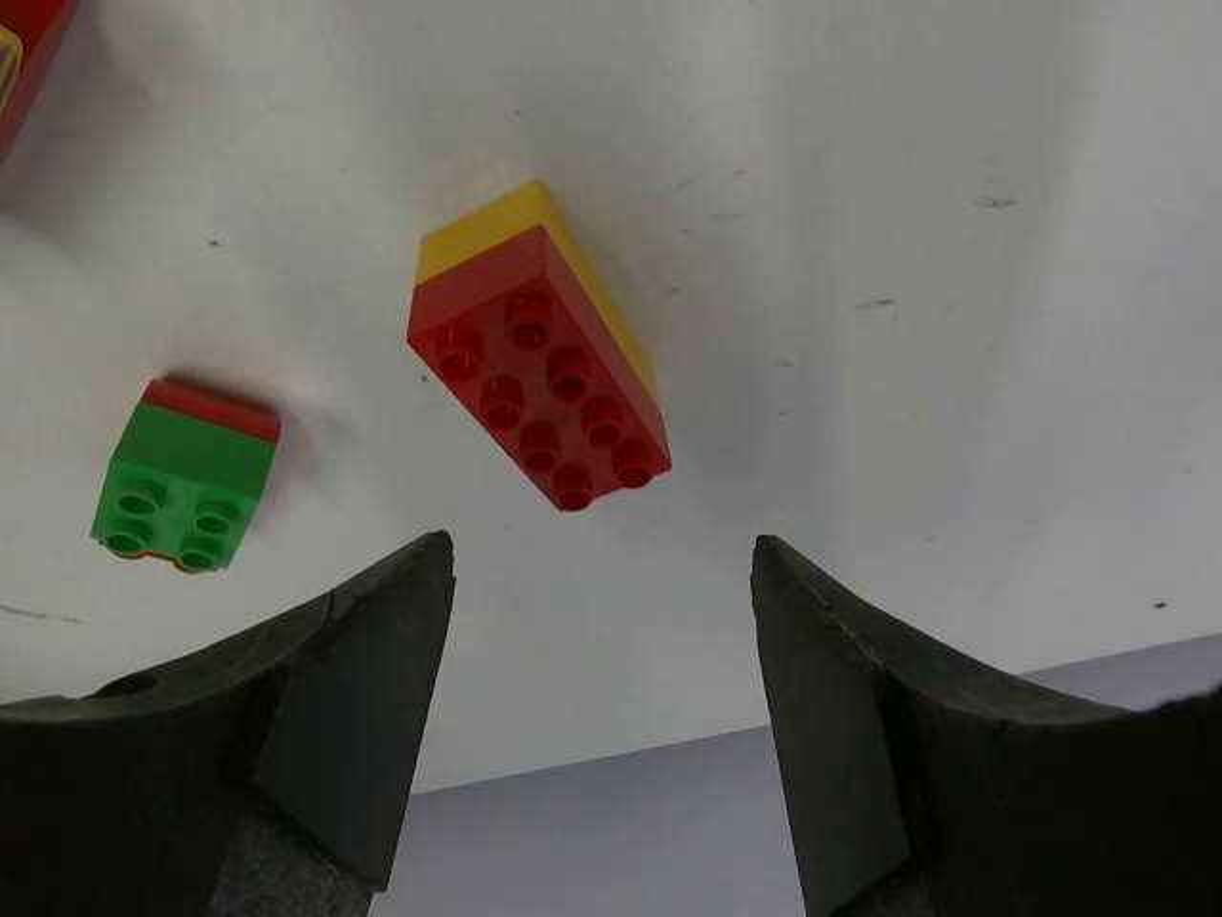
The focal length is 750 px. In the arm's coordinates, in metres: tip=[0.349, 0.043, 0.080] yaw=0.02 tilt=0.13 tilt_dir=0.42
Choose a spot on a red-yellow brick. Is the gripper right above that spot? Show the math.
Red-yellow brick: at (541, 373)
Going straight down, the gripper lands at: (589, 443)
Offset right in the picture ≈ -0.009 m
Offset up in the picture ≈ 0.020 m
Picture right, in the arm's axes = (cos(yaw), sin(yaw)) = (cos(0.02), sin(0.02)) = (1.000, 0.020)
Picture up, in the arm's axes = (-sin(yaw), cos(yaw)) = (-0.020, 1.000)
Move = offset right × picture right + offset up × picture up = -0.009 × (1.000, 0.020) + 0.020 × (-0.020, 1.000) = (-0.009, 0.020) m
Goal = tip + move = (0.349, 0.043) + (-0.009, 0.020) = (0.340, 0.063) m
Length of the move = √((-0.009)² + 0.020²) = 0.022 m
Lined up (within 0.02 m)? 0.022 ≥ 0.02, so no
